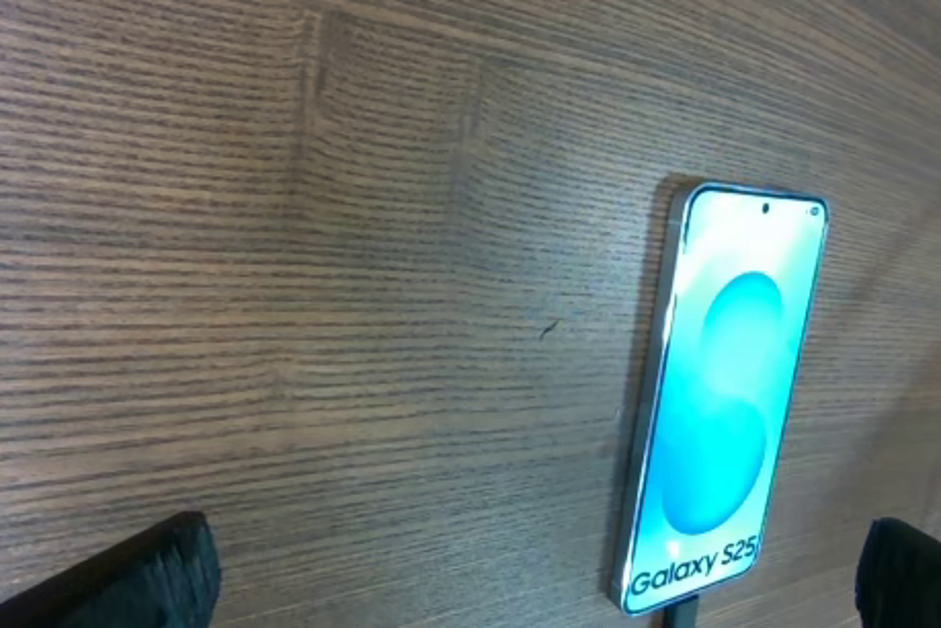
Q: Along the tool's pointing axis, how far past the tip is the phone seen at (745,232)?
[A] 5.0 inches [B] 7.6 inches [C] 3.2 inches [D] 2.1 inches
A: A
Q: Sideways and up-down adjustment to point the claw at the phone?
[A] 2.4 inches left, 0.1 inches up [B] 2.4 inches right, 0.1 inches up
A: B
